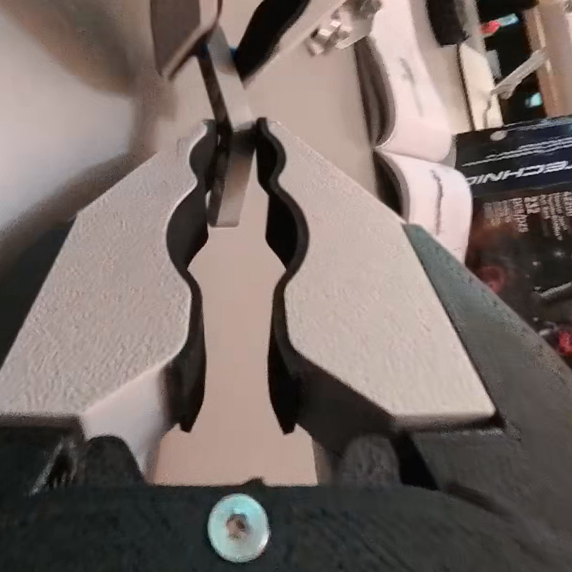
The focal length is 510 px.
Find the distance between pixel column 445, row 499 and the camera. 60mm
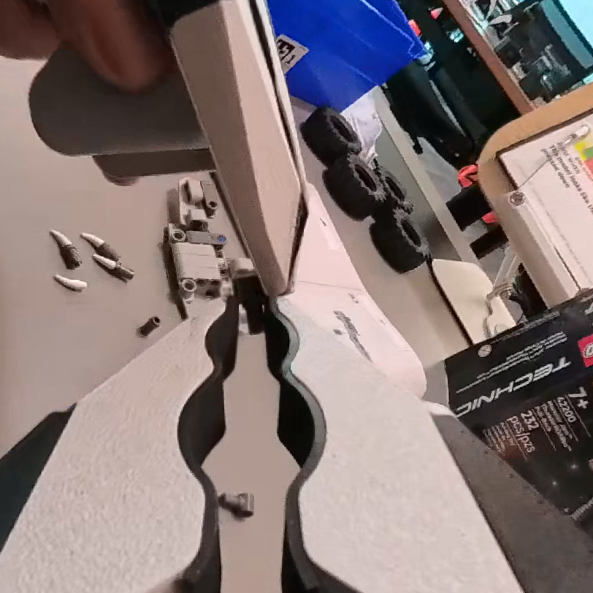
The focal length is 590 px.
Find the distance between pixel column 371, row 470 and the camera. 83mm
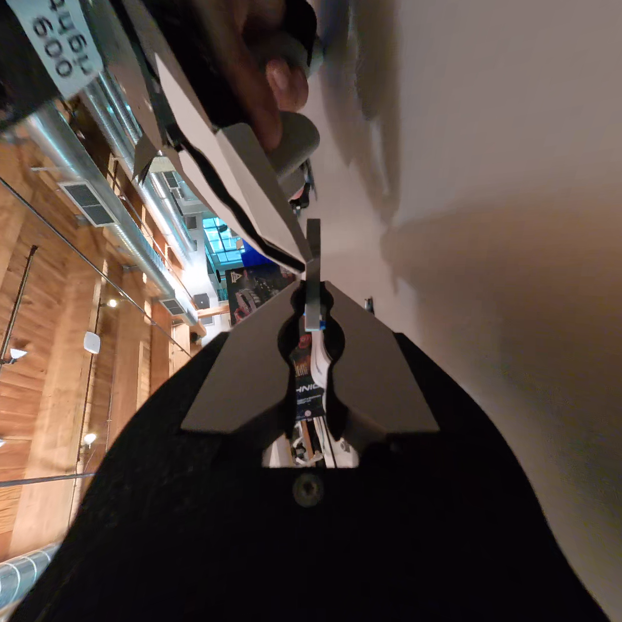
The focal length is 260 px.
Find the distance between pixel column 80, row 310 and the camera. 3519mm
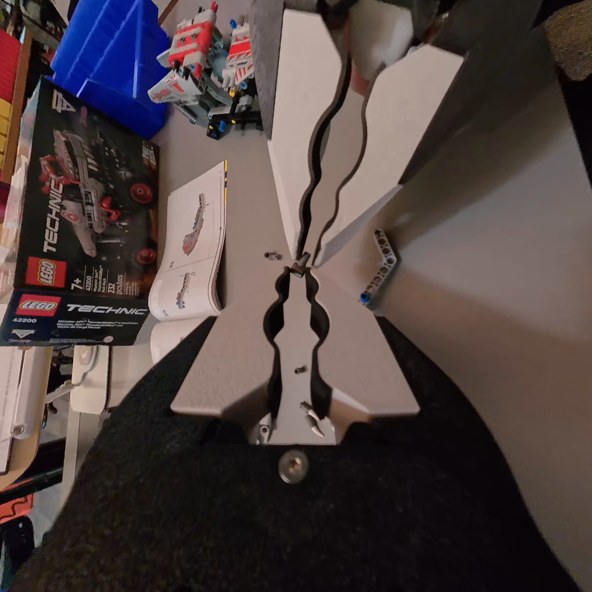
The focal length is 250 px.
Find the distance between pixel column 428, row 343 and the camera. 164mm
